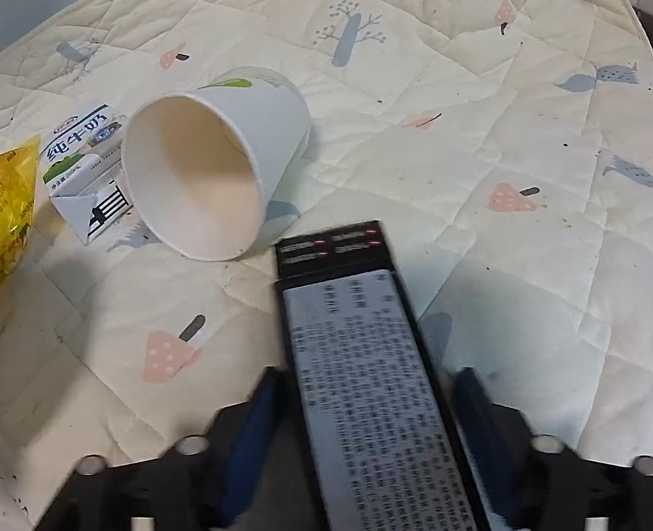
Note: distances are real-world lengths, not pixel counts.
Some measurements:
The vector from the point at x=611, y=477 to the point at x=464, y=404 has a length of two inches.
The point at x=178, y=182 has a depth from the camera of six inches.
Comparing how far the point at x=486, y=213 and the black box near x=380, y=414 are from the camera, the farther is the point at x=486, y=213.
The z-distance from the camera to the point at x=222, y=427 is three inches.
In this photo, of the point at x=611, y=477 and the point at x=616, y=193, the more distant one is the point at x=616, y=193.
